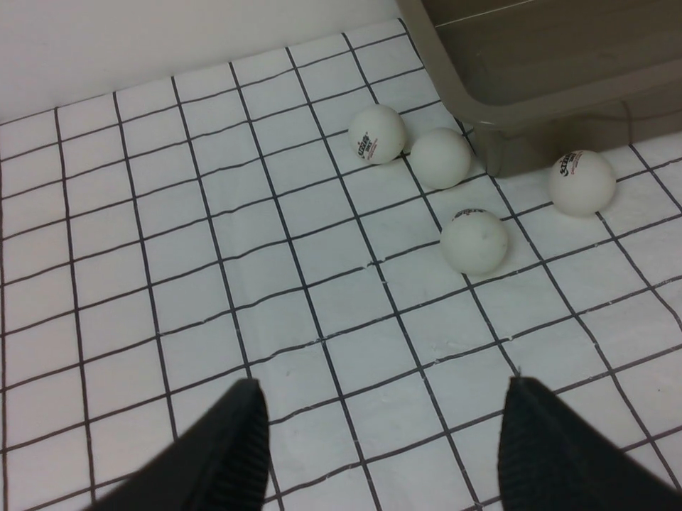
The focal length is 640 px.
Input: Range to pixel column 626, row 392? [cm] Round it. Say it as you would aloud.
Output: thirty-four centimetres
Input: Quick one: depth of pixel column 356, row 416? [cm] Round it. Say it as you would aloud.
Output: thirty-five centimetres
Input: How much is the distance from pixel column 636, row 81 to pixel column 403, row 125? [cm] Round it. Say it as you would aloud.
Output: fifteen centimetres
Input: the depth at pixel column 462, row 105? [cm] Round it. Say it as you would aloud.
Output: thirty-five centimetres
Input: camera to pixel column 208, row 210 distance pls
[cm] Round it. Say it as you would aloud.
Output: forty-five centimetres
